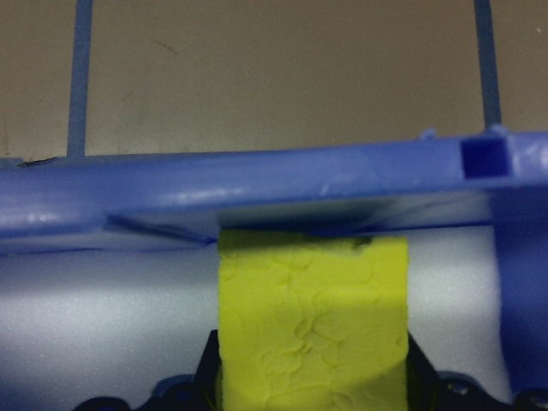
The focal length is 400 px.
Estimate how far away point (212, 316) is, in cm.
18.6
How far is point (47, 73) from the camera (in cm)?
23.0
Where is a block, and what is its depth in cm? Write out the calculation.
Location: (312, 322)
Endpoints: (219, 320), (407, 320)
Span in the image = 407 - 219 = 188 px
Real span: about 5.9 cm
Depth = focal length * real span / span in the image = 400 * 5.9 / 188 = 12.6 cm
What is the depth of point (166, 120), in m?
0.23
